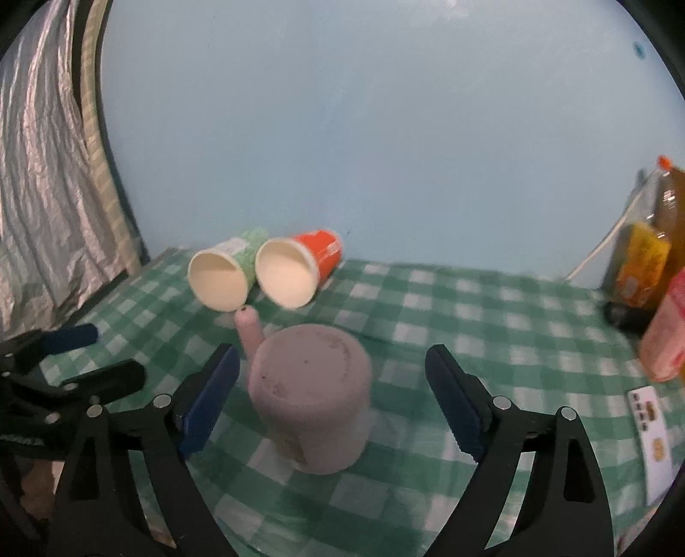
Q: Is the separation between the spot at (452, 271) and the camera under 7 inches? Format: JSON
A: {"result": false}
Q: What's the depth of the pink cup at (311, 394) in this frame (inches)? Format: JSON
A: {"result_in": 4.7}
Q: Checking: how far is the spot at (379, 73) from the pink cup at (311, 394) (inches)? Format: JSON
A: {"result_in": 14.0}
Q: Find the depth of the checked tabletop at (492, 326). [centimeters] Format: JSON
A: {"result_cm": 27.2}
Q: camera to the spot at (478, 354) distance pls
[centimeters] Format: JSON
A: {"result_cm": 24.0}
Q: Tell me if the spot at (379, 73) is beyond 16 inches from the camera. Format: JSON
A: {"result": false}
